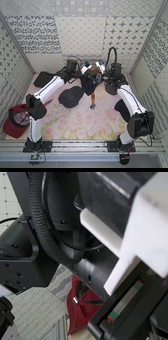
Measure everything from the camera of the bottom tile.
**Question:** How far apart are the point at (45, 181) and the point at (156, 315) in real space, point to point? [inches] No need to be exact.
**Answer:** 4 inches

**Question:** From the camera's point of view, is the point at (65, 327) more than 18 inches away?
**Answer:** Yep

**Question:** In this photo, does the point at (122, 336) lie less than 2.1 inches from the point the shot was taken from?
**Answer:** Nope

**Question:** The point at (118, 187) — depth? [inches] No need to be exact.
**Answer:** 2 inches

